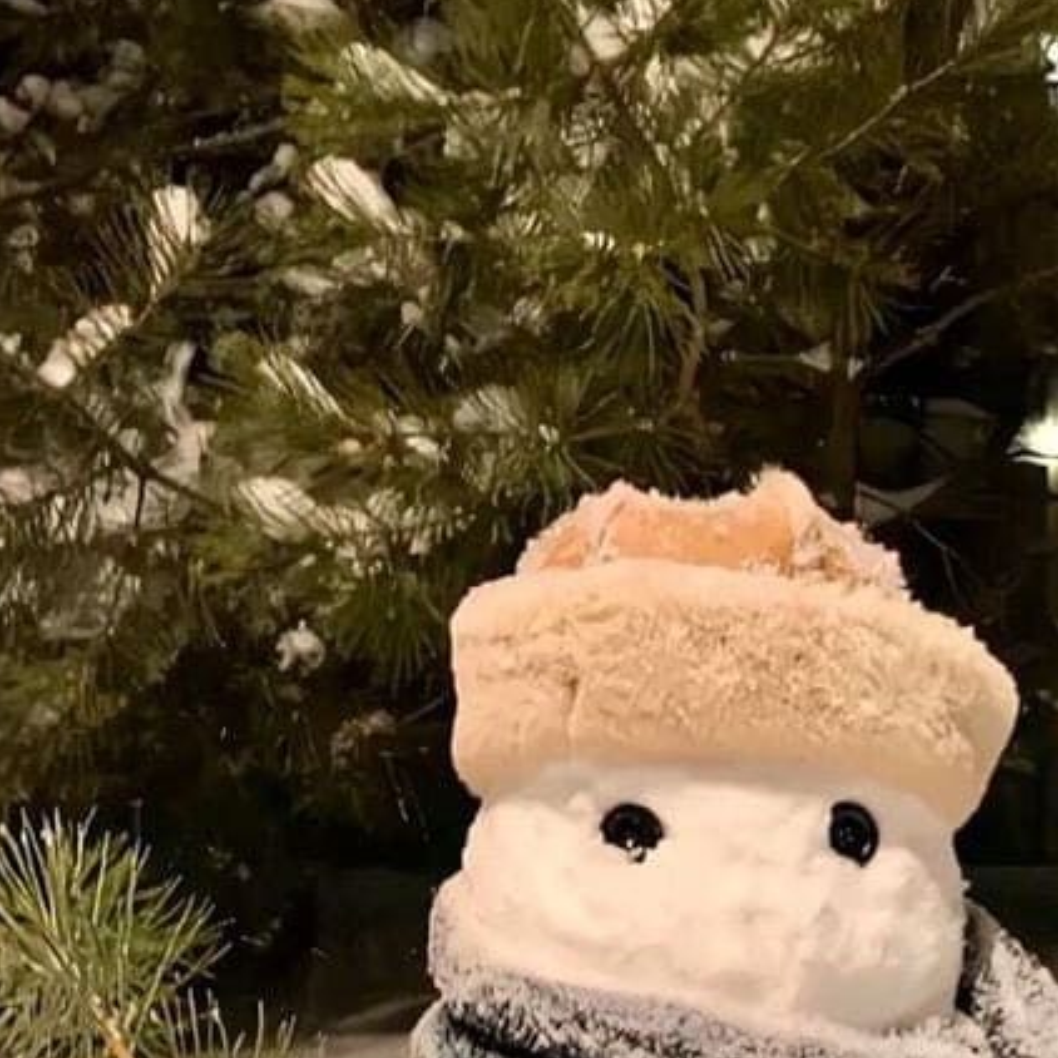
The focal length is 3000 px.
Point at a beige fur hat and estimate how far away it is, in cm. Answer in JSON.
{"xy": [720, 653], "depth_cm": 138.0}
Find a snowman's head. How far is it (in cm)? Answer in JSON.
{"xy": [725, 893], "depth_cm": 137.7}
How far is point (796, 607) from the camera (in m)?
1.394
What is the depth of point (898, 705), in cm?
140.4
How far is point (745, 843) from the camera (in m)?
1.388
